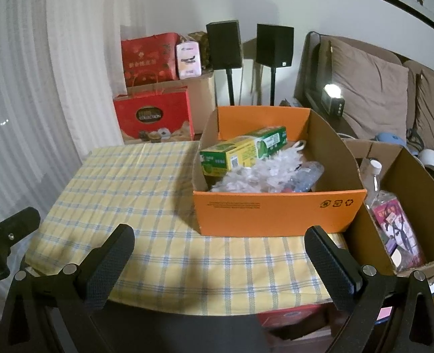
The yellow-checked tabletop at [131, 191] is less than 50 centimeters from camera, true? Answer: yes
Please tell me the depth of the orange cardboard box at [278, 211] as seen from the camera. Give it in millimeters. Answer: roughly 255 millimeters
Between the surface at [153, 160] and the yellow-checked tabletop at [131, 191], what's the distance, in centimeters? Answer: roughly 10.9 centimeters
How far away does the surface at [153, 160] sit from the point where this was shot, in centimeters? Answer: roughly 47.7 centimeters
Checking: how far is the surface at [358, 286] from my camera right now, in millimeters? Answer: roughly 54 millimeters
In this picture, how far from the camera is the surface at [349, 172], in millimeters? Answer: roughly 293 millimeters
